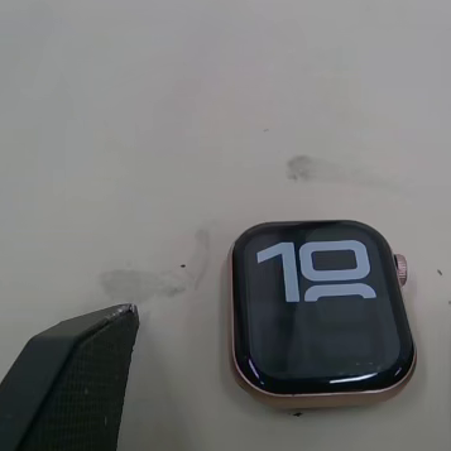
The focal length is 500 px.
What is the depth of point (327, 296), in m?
0.096
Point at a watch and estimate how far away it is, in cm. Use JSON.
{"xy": [321, 326], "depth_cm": 9.3}
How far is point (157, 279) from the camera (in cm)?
11.2
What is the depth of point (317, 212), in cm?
12.2
